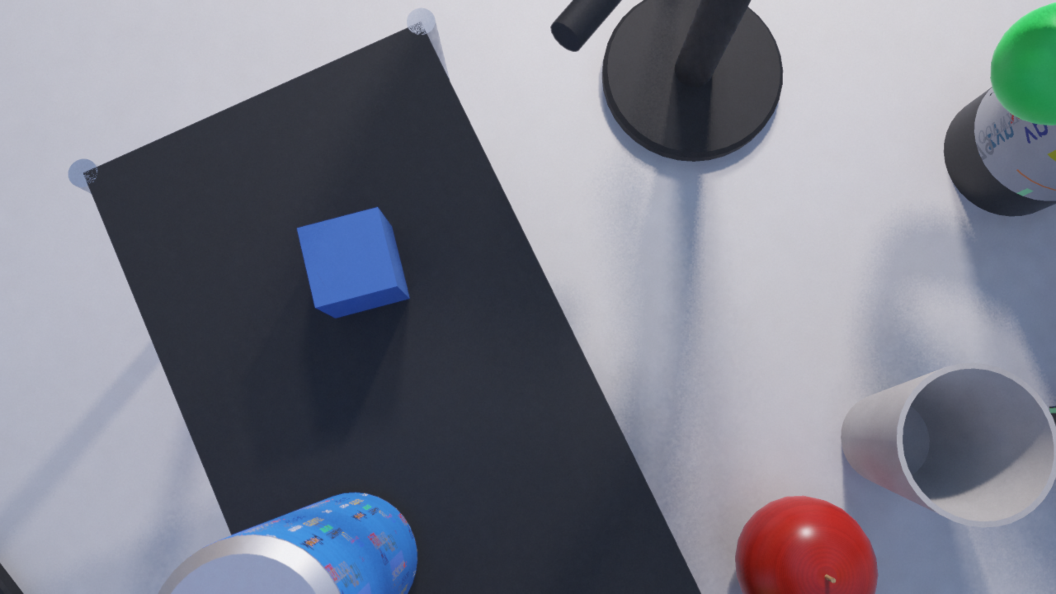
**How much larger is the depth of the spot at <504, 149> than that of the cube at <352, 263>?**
24.2 cm

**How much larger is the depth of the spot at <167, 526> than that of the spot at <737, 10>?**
7.5 cm

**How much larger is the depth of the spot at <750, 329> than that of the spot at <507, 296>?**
19.0 cm

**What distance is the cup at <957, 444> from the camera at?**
50.0 cm

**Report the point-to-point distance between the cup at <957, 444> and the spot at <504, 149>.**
34.7 cm

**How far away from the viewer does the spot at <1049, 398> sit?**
53.7 cm

